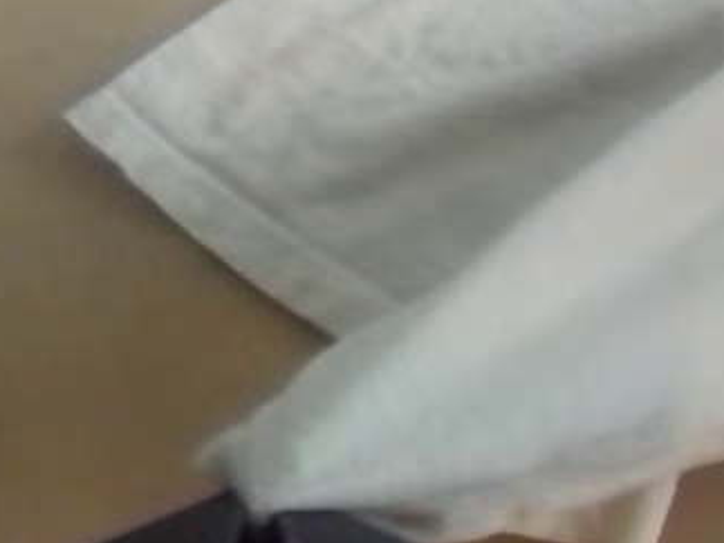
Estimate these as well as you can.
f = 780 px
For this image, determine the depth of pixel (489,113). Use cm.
Pixel (489,113) is at a depth of 27.5 cm.
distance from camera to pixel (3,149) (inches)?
From the lens, pixel (3,149) is about 12.3 in away.
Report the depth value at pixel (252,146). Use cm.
The camera sees pixel (252,146) at a depth of 28.4 cm.
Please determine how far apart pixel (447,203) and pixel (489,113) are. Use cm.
The distance from pixel (447,203) to pixel (489,113) is 4.2 cm.
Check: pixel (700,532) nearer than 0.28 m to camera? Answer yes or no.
Yes
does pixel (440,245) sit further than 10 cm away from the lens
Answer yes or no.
Yes
